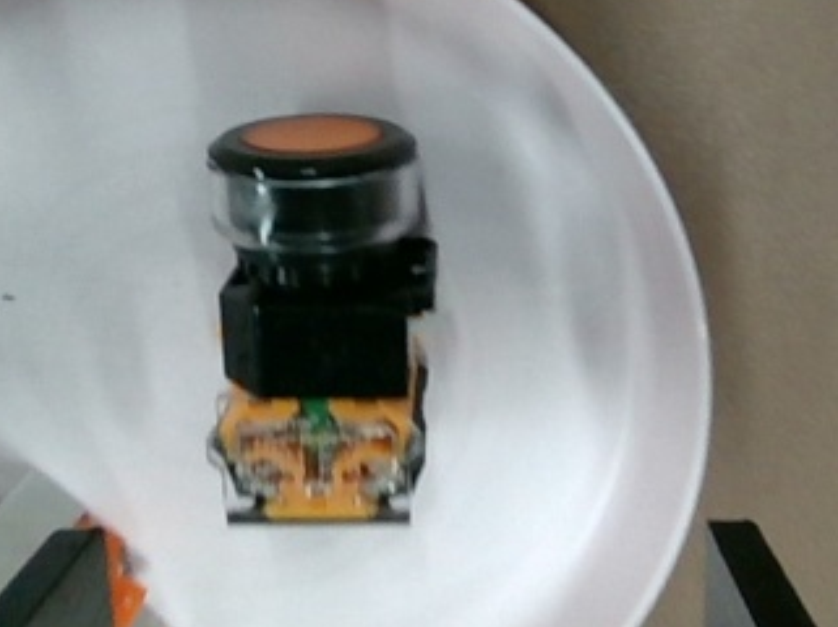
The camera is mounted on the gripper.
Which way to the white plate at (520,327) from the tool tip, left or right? I'd say right.
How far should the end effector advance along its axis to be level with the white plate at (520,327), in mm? 30 mm along the approach axis.
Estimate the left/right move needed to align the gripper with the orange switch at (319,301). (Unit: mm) 14 mm left to line up with the orange switch at (319,301).
